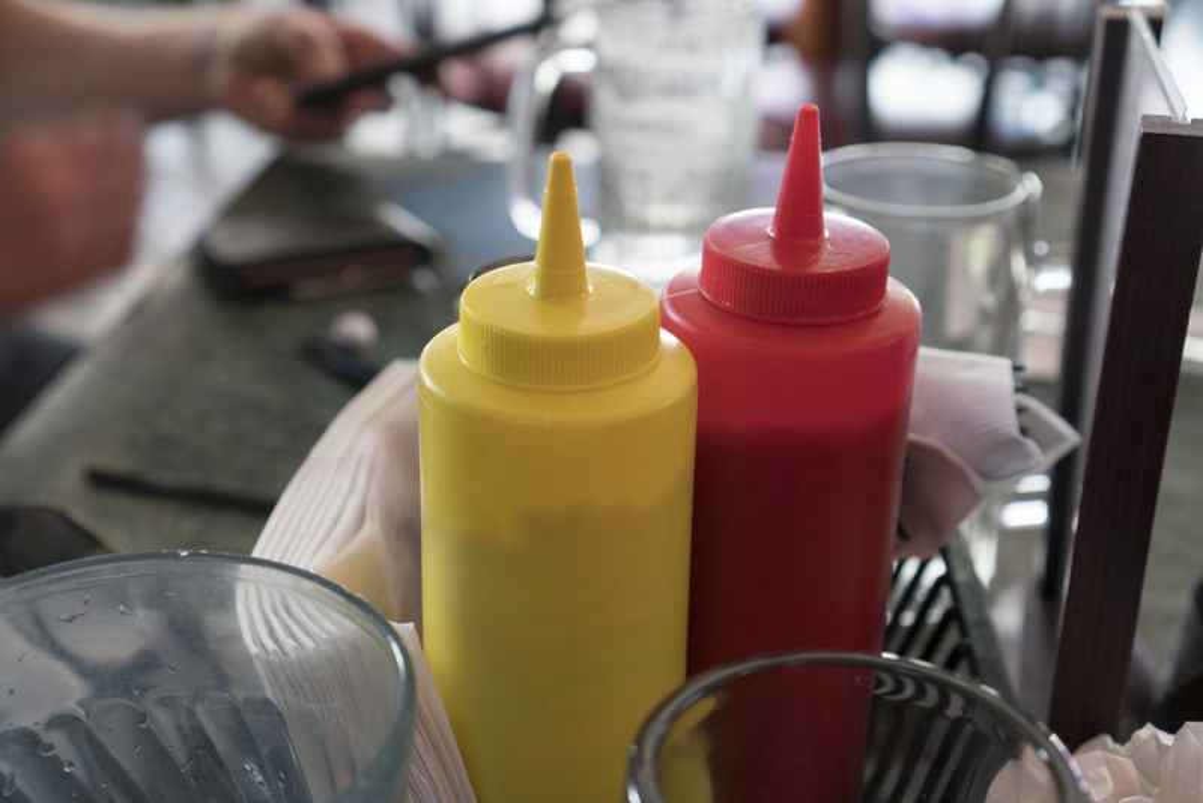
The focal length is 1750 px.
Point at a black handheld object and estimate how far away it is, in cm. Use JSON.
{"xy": [414, 63], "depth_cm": 98.8}
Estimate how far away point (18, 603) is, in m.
0.382
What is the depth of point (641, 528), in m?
0.389
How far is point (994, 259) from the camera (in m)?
0.589
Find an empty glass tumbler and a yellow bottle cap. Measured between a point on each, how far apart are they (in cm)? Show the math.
Empty glass tumbler: pixel (946, 233), depth ≈ 57.3 cm
Yellow bottle cap: pixel (558, 310), depth ≈ 38.9 cm
Offset across the image ≈ 12.8 cm
Depth offset = 57.3 − 38.9 = 18.4 cm
Straight-line distance = √(offset across the image² + depth offset²) = √(12.8² + 18.4²) = 22.4 cm
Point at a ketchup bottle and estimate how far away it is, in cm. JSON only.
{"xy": [793, 421], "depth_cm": 40.8}
